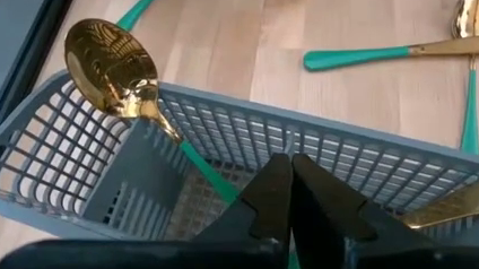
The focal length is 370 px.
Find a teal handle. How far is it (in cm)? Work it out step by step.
Position in the image: (324, 59)
Edge pixels: (304, 61), (407, 56)
Span in pixels = sqrt((407 - 304)^2 + (61 - 56)^2) = 103 px
Physical span: about 10.0 cm
Distance = focal length * physical span / span in pixels = 370 * 10.0 / 103 = 35.9 cm
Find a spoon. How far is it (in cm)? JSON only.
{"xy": [475, 20], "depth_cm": 34.8}
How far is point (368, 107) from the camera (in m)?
0.342
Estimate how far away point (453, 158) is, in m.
0.181
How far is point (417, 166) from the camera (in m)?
0.199
